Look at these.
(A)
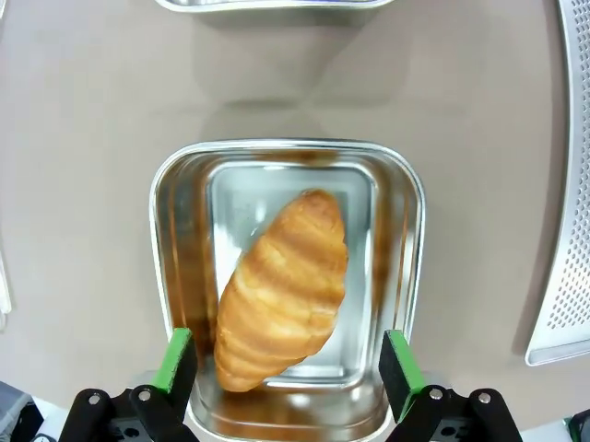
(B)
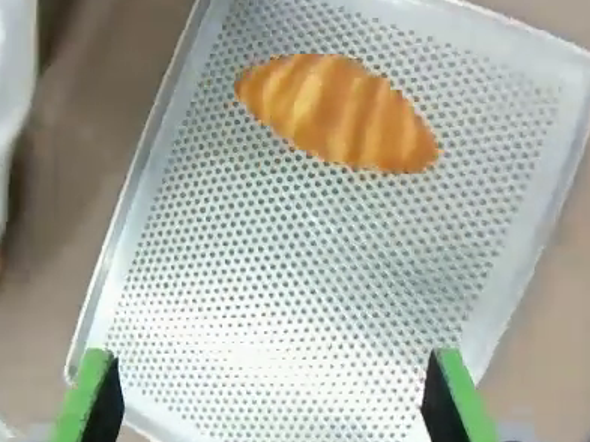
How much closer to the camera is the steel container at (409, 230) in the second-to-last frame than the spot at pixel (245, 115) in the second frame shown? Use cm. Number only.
25.2
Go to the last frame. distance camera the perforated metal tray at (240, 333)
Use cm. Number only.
40.8
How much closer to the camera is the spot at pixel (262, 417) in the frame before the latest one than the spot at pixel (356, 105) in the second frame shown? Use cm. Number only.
13.5
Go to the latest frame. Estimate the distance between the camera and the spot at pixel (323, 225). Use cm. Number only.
38.8
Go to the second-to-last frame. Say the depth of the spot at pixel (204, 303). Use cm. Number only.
20.0
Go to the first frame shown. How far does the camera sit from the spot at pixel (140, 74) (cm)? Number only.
18.0
